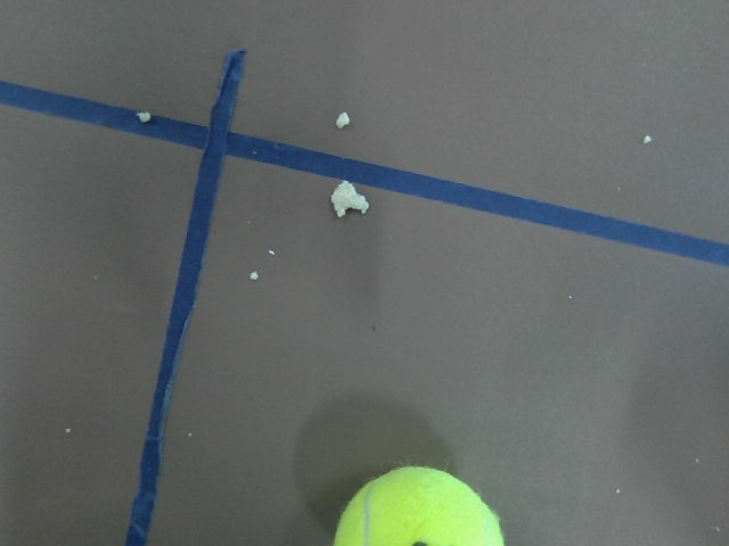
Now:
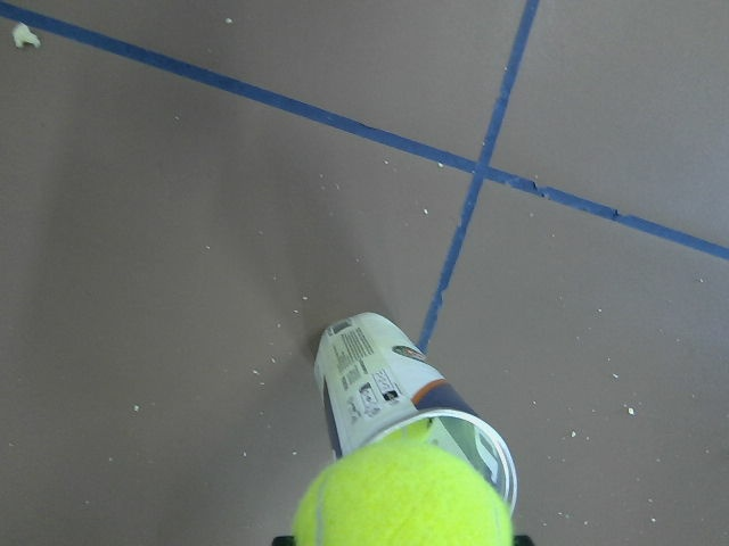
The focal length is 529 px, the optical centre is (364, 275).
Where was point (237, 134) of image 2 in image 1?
[664, 314]
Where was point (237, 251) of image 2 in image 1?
[662, 493]
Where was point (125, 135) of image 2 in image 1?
[496, 333]
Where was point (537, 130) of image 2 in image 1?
out of view
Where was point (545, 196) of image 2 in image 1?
out of view
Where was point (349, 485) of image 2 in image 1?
moved
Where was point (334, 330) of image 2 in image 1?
out of view
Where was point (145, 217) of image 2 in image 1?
[524, 454]
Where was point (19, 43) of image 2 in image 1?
[341, 210]
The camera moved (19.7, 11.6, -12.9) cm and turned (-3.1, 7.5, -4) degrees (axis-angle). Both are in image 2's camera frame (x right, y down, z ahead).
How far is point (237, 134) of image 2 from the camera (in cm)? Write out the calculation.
Match in image 1: (664, 314)
Lens distortion: small
Corrected for the turn = (664, 314) rotated by (3.1, -7.5, 4) degrees = (575, 301)
Shift in x = 575 - 237 = 338 px
Pixels from centre = 575 - 364 = 211 px
Depth = (focal length * move right - pixels from centre * move ahead) / shift = (529 * 19.7 - 211 * (-12.9)) / 338 = (10421.3 - (-2721.9)) / 338 = 13143.2 / 338 = 38.9 cm
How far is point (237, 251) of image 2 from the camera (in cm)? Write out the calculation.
Match in image 1: (662, 493)
Lens distortion: small
Corrected for the turn = (662, 493) rotated by (3.1, -7.5, 4) degrees = (558, 465)
Shift in x = 558 - 237 = 321 px
Pixels from centre = 558 - 364 = 194 px
Depth = (focal length * move right - pixels from centre * move ahead) / shift = (529 * 19.7 - 194 * (-12.9)) / 321 = (10421.3 - (-2502.6)) / 321 = 12923.9 / 321 = 40.3 cm
